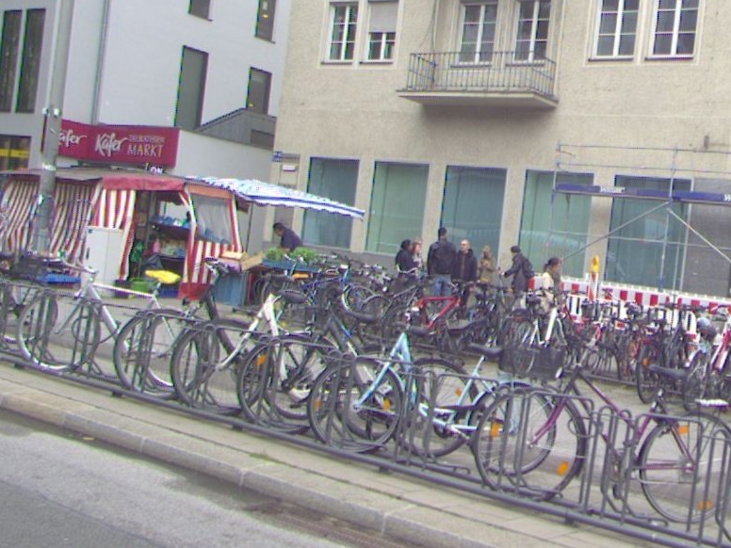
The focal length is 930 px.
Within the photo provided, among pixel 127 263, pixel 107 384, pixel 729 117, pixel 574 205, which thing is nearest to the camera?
pixel 107 384

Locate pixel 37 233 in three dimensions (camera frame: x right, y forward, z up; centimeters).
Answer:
(-596, 1929, 73)

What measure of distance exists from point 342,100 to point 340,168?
190cm

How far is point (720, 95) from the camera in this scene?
20.0m

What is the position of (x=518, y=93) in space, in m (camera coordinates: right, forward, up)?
(3.73, 22.51, 4.26)

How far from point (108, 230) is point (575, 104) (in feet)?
37.4

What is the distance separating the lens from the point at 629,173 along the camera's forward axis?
21439 mm

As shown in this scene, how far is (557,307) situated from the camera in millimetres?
12333

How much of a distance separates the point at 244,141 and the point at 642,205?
17.9m

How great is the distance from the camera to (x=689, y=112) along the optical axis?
805 inches

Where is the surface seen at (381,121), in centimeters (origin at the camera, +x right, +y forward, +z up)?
(54, 2703, 417)

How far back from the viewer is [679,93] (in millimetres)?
20684

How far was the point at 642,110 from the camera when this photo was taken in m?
21.3

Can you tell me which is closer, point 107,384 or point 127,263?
point 107,384

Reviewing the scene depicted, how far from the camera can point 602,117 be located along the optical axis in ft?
72.4

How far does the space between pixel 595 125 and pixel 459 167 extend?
4.45 meters

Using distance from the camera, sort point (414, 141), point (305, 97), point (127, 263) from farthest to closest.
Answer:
point (305, 97)
point (414, 141)
point (127, 263)

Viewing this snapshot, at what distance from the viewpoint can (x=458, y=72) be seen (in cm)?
2562

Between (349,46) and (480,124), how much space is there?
786cm

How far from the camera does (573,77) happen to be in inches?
895

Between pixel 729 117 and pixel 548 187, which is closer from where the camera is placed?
pixel 729 117

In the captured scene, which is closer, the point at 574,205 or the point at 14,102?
the point at 574,205

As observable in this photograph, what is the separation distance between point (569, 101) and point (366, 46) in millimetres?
7376
